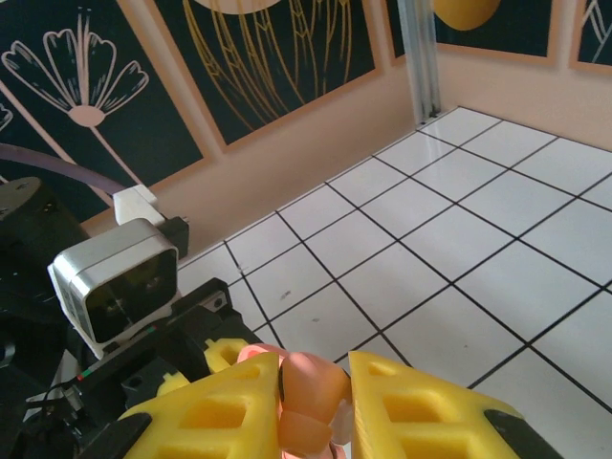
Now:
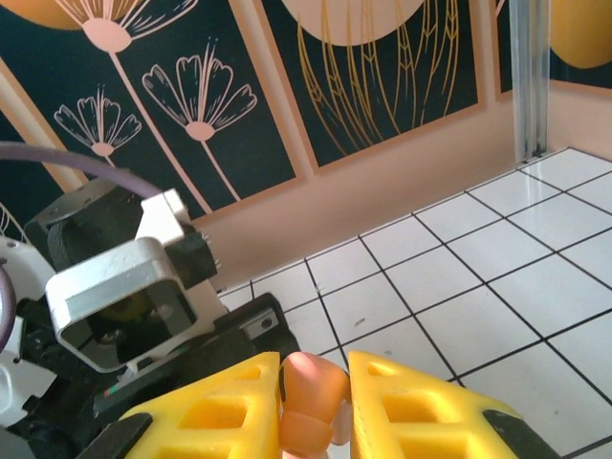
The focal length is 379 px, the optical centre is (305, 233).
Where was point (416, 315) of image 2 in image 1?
[338, 279]
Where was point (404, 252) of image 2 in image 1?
[321, 221]
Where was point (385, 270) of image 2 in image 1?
[305, 241]
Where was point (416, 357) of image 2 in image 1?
[341, 319]
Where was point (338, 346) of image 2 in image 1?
[266, 322]
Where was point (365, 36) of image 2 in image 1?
[257, 4]
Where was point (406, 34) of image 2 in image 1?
[298, 1]
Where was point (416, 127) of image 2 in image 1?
[319, 96]
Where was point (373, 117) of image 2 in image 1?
[275, 88]
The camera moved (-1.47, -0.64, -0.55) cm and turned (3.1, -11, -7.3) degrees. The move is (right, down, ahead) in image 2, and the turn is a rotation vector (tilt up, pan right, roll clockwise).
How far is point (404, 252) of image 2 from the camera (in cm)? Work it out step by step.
Match in image 1: (321, 221)
Lens distortion: small
With the camera's turn undone = (321, 221) rotated by (-3.1, 11, 7.3) degrees = (395, 248)
Shift in x = 395 - 404 = -9 px, too small to triangulate
Estimated depth ≈ 57.6 cm
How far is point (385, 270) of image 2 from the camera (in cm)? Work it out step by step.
Match in image 1: (305, 241)
Lens distortion: small
With the camera's turn undone = (305, 241) rotated by (-3.1, 11, 7.3) degrees = (376, 267)
Shift in x = 376 - 385 = -9 px, too small to triangulate
Estimated depth ≈ 55.8 cm
